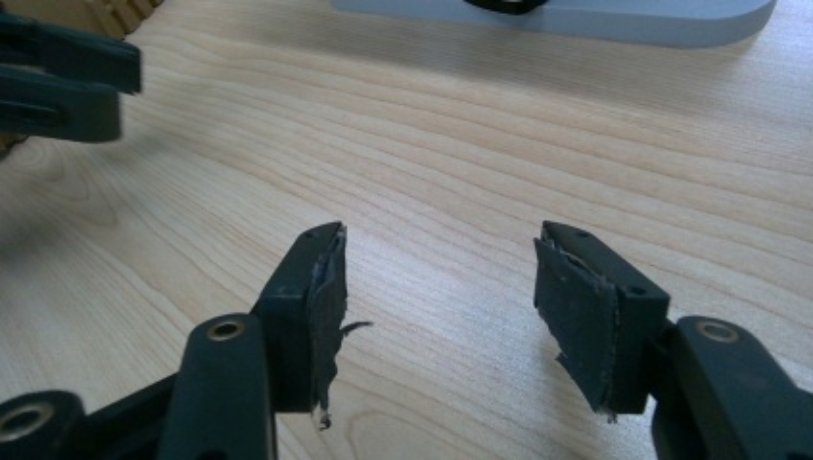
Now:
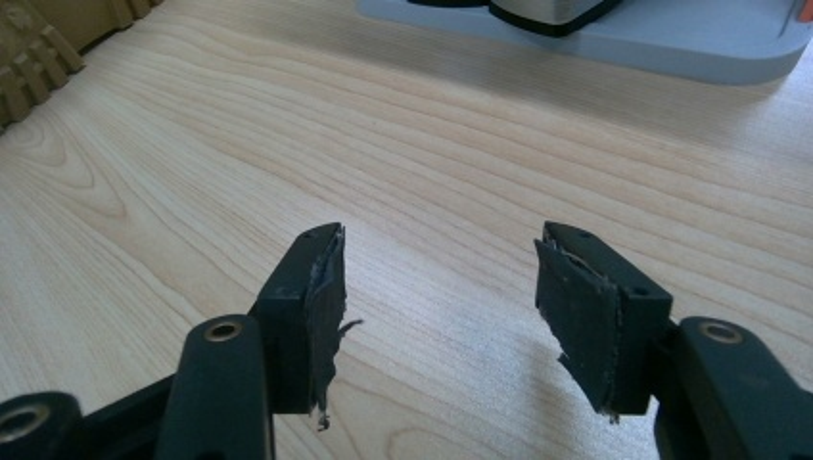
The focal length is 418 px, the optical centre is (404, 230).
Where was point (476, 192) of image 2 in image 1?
[440, 177]
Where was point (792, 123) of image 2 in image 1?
[760, 83]
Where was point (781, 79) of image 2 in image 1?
[751, 37]
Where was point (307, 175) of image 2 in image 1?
[281, 172]
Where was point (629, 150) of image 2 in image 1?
[593, 123]
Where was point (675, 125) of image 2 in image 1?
[640, 94]
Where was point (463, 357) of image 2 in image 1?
[421, 340]
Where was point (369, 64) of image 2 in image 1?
[341, 58]
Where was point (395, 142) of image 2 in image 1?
[364, 134]
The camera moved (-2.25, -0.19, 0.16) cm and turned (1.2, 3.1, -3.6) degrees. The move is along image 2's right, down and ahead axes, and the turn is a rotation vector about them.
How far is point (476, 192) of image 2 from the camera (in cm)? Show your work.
In image 1: (440, 177)
Lens distortion: small
Corrected for the turn = (440, 177) rotated by (-1.2, -3.1, 3.6) degrees = (420, 188)
Parallax in x = 420 - 476 = -56 px
Pixels from centre = 420 - 404 = 16 px
Depth = (focal length · move right - pixels from centre · move ahead) / parallax = (418 · (-2.25) - 16 · 0.16) / (-56) = (-940.5 - 2.56) / (-56) = -943.06 / (-56) = 16.8 cm
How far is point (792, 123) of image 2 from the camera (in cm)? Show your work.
In image 1: (760, 83)
Lens distortion: small
Corrected for the turn = (760, 83) rotated by (-1.2, -3.1, 3.6) degrees = (728, 120)
Parallax in x = 728 - 792 = -64 px
Pixels from centre = 728 - 404 = 324 px
Depth = (focal length · move right - pixels from centre · move ahead) / parallax = (418 · (-2.25) - 324 · 0.16) / (-64) = (-940.5 - 51.84) / (-64) = -992.34 / (-64) = 15.5 cm
